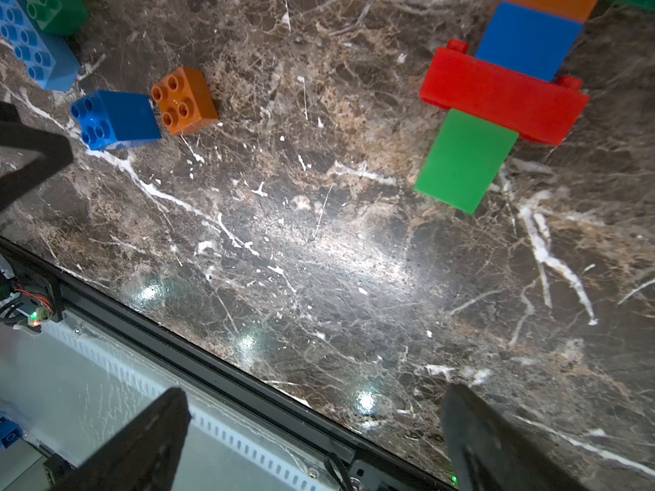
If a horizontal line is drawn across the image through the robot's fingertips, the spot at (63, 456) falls below it.
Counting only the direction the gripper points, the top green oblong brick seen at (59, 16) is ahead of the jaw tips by 18.7 cm.
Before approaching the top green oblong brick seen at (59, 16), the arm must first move 19.2 cm to the left and 13.8 cm up.
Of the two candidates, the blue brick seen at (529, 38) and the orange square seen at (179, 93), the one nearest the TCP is the blue brick.
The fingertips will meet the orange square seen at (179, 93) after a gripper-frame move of 9.5 cm to the left, 9.0 cm up and 14.6 cm forward.
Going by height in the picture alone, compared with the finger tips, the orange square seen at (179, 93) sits higher.
